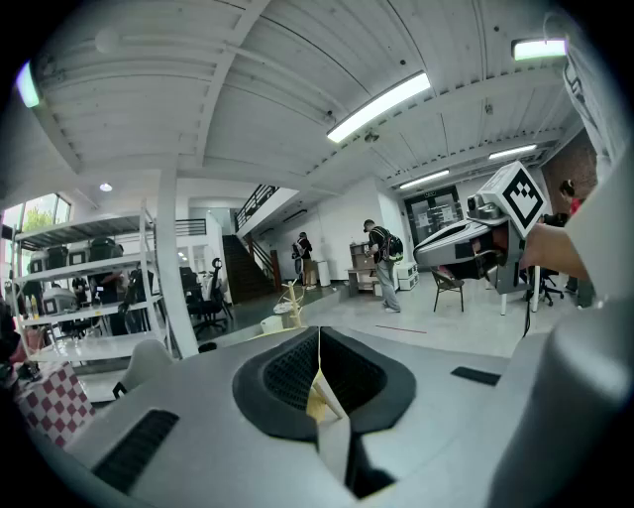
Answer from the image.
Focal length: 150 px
In the depth comparison of the spot at (408, 313) and the spot at (282, 175), the closer one is the spot at (408, 313).
The spot at (210, 206) appears at a camera distance of 6.62 m.
From the lens, the spot at (315, 239) is about 4.56 m away.
The spot at (289, 239) sits deeper in the scene than the spot at (314, 143), by 3.45 m.
In this image, the depth of the spot at (348, 234) is roughly 3.78 m.
